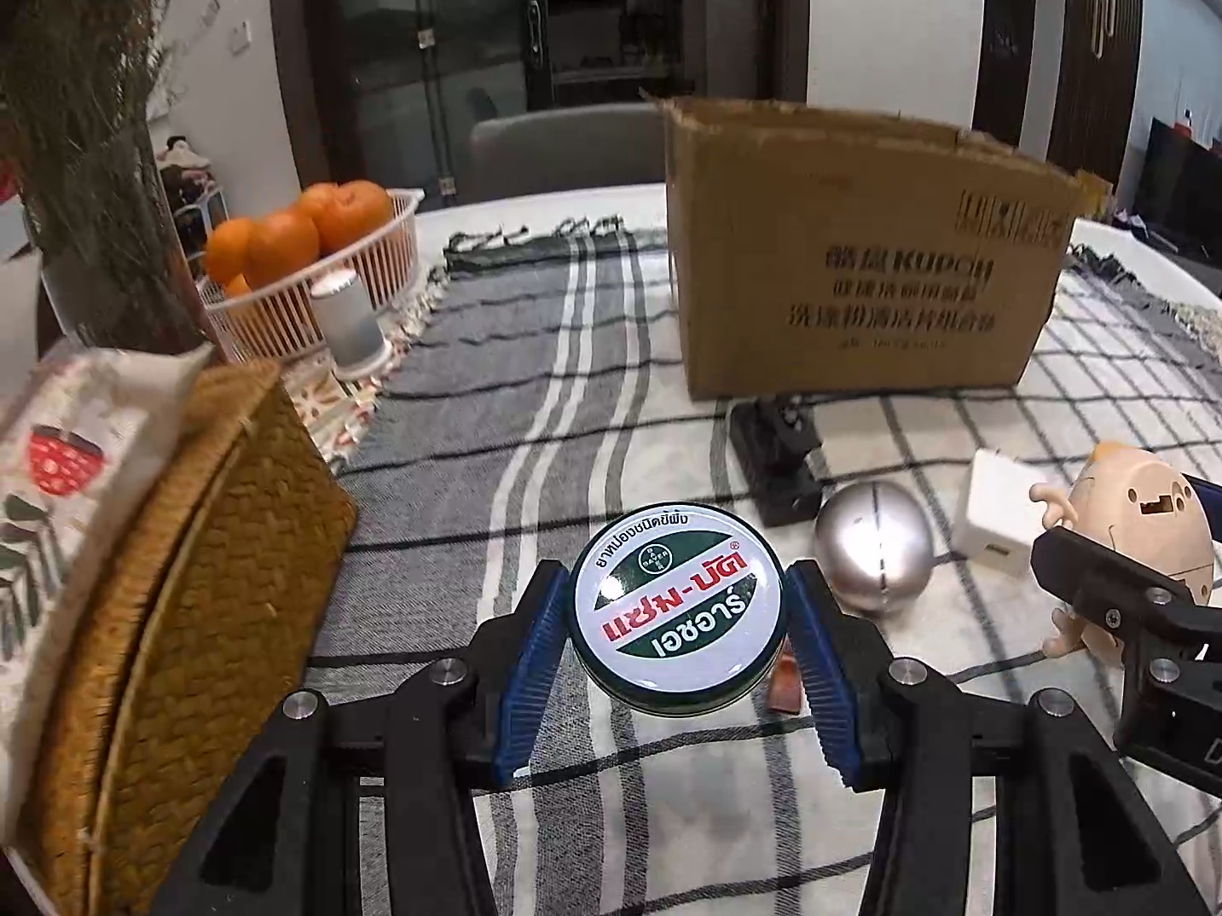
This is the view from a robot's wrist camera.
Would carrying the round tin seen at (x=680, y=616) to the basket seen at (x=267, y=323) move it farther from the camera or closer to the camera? farther
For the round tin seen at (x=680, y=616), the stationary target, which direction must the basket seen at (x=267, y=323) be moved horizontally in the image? right
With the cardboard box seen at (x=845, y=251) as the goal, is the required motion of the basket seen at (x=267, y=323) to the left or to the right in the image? right
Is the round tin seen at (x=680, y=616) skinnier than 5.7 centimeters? yes
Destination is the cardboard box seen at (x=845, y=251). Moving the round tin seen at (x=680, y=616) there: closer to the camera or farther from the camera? farther
